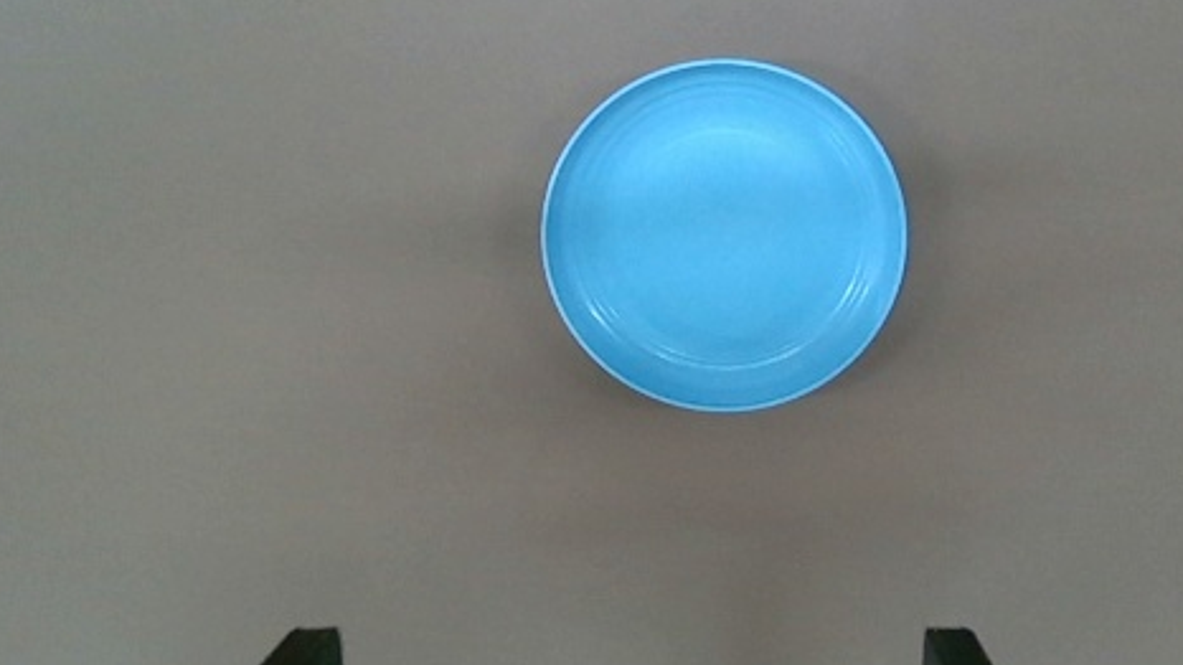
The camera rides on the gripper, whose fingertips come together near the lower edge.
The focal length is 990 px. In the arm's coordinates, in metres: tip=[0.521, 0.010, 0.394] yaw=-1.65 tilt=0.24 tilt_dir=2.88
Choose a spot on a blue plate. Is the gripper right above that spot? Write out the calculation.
Blue plate: pixel (722, 204)
Going straight down, the gripper lands at: (709, 160)
Offset right in the picture ≈ 0.006 m
Offset up in the picture ≈ -0.025 m
Picture right, in the arm's axes = (cos(yaw), sin(yaw)) = (cos(-1.65), sin(-1.65)) = (-0.079, -0.997)
Picture up, in the arm's axes = (-sin(yaw), cos(yaw)) = (0.997, -0.079)
Move = offset right * picture right + offset up * picture up = 0.006 * (-0.079, -0.997) + (-0.025) * (0.997, -0.079) = (-0.025, -0.004) m
Target = tip + move = (0.521, 0.010) + (-0.025, -0.004) = (0.496, 0.006) m
Length of the move = sqrt((-0.025)^2 + (-0.004)^2) = 0.025 m
Lined up (within 0.02 m)? 0.025 >= 0.02, so no
